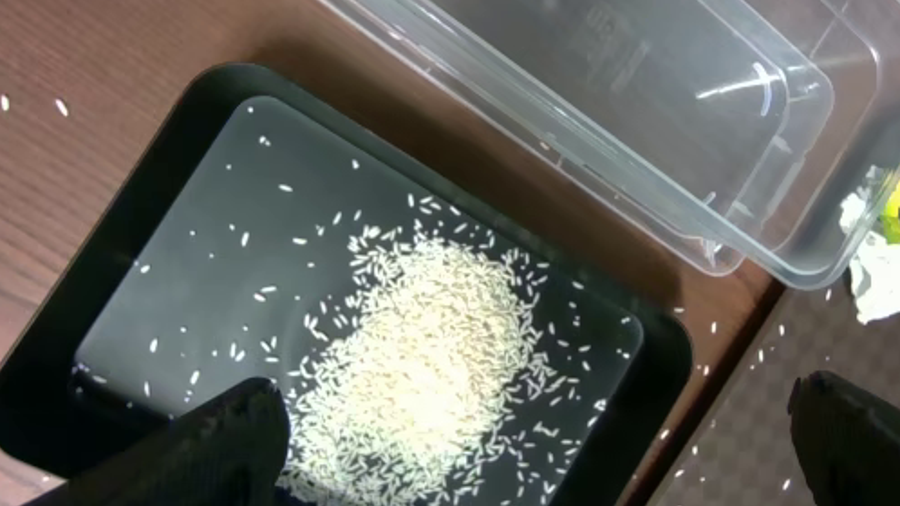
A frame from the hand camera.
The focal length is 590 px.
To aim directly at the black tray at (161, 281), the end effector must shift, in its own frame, down.
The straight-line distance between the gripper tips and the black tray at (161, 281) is 24.7 cm.
